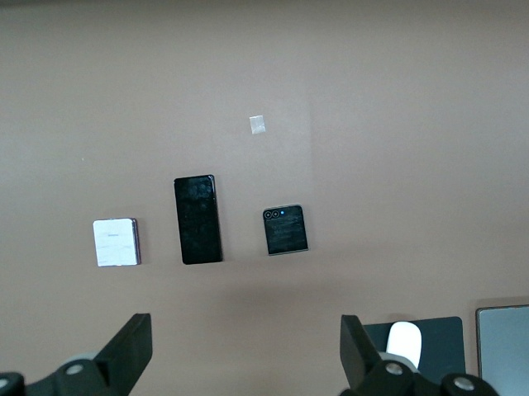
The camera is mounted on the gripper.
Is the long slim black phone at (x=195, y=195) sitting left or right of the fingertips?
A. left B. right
A. left
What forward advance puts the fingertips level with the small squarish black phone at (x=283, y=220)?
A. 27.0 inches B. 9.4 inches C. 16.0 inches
C. 16.0 inches
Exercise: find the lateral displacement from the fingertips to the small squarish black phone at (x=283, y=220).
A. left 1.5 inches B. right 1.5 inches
B. right 1.5 inches
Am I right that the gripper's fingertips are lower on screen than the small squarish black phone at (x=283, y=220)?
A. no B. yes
B. yes
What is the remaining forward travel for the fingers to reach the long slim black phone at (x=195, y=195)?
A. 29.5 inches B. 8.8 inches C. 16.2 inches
C. 16.2 inches
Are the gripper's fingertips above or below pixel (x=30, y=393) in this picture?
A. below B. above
B. above
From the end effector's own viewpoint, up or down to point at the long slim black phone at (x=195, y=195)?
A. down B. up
B. up
